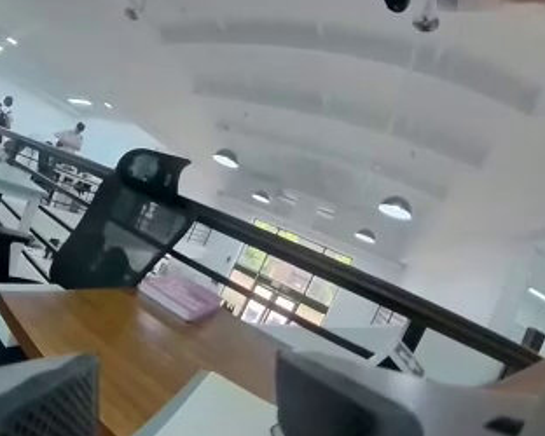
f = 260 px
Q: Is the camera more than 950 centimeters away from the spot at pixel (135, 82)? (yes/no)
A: No
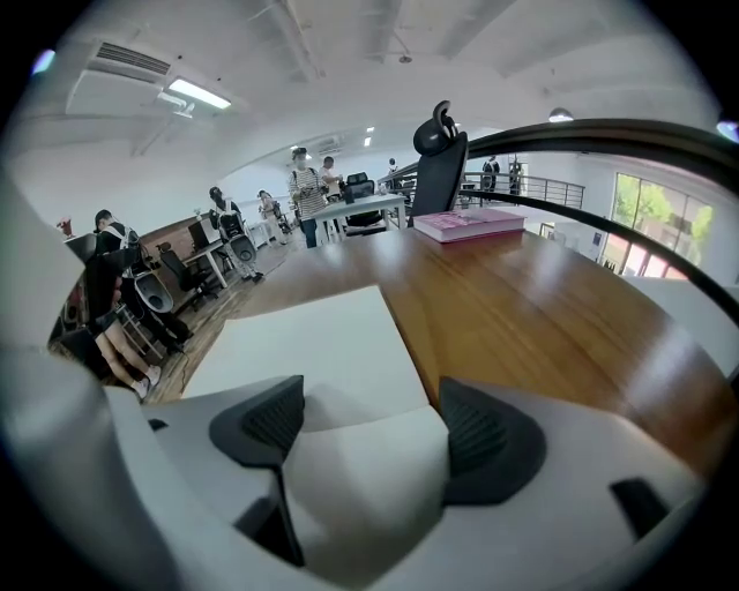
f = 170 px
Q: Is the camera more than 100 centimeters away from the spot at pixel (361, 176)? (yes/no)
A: Yes
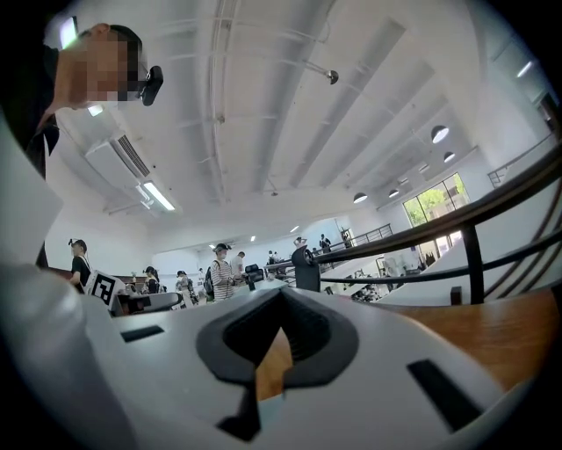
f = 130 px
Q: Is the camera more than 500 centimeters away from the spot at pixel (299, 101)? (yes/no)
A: No
